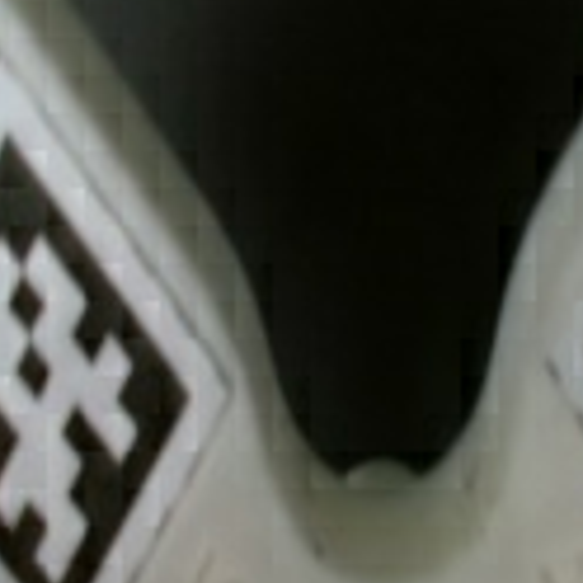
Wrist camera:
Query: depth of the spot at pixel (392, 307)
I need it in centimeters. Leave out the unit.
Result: 10.8
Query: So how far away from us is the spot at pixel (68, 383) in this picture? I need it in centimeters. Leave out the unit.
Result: 7.1
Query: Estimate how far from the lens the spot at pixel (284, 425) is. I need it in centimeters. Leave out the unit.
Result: 7.6
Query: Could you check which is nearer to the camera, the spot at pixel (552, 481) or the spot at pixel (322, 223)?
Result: spot at pixel (552, 481)
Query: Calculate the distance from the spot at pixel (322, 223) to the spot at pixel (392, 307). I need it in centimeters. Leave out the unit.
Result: 1.3
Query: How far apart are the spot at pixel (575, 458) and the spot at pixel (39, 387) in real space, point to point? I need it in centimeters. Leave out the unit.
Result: 5.0
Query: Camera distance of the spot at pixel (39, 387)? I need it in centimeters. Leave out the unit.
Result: 7.1
